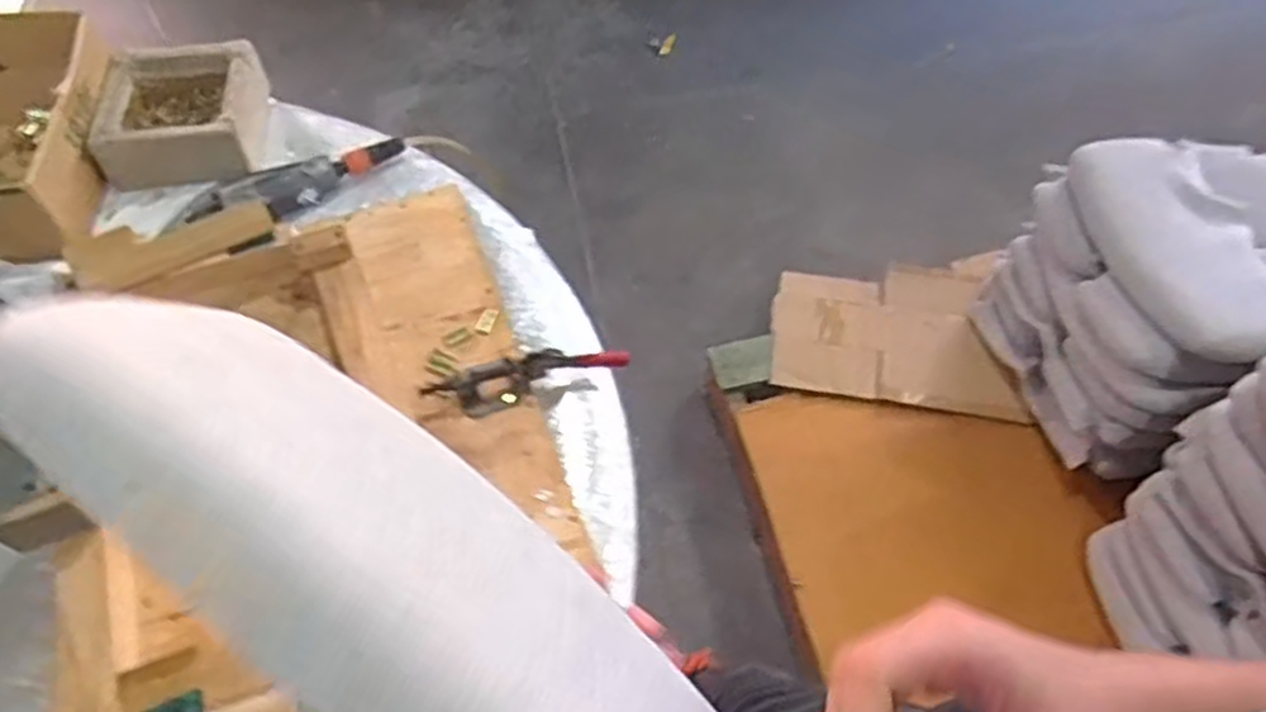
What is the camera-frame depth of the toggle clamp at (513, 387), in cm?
87.1
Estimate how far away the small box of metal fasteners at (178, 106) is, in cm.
104.3
